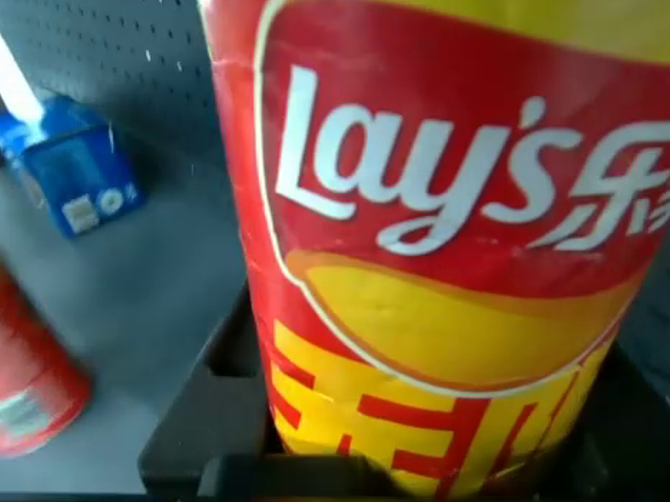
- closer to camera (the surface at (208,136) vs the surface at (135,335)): surface at (135,335)
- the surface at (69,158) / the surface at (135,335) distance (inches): 7.0
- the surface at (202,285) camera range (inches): 15.8
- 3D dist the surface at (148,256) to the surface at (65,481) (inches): 8.2
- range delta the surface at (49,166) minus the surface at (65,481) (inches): 5.5
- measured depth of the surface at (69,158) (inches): 16.8
